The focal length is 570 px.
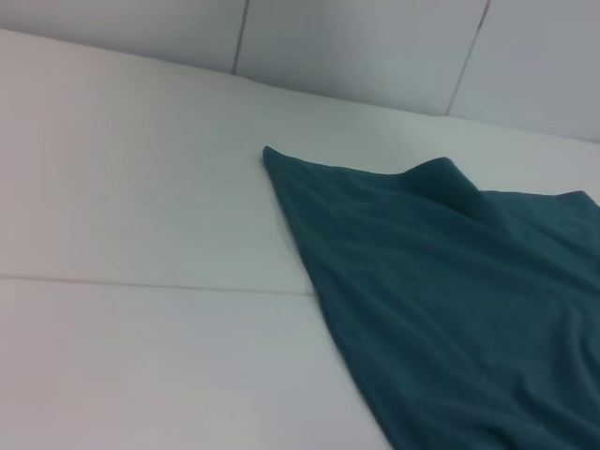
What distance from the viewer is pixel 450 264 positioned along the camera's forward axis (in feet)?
1.633

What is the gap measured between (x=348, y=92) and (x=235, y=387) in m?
0.733

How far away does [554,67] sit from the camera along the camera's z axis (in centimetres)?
104.1

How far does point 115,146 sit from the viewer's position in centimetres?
55.3

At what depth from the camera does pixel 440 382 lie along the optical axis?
1.140 ft

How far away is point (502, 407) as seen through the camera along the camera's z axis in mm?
338

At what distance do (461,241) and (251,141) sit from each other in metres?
0.267

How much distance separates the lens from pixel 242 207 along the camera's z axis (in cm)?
50.7

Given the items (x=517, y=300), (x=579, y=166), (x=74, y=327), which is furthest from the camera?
(x=579, y=166)

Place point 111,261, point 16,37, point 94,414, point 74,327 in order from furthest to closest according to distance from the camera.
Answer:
point 16,37 > point 111,261 > point 74,327 > point 94,414

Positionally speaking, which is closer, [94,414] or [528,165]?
[94,414]

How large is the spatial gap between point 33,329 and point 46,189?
0.169m

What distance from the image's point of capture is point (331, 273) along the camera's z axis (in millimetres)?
431

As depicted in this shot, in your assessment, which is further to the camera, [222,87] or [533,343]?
[222,87]

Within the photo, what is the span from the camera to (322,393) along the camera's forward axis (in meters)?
0.323

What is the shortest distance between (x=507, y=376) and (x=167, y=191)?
1.004ft

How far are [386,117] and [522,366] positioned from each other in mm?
593

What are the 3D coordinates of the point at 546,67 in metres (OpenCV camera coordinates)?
(0.454, -0.290, 1.038)

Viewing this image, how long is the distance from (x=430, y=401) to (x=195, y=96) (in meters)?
0.555

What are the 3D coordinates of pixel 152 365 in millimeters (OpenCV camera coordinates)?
(-76, 74, 310)

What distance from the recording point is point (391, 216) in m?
0.555

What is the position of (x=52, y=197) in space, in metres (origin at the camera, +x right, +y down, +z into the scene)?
(-0.184, -0.024, 0.441)

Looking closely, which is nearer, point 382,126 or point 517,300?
point 517,300
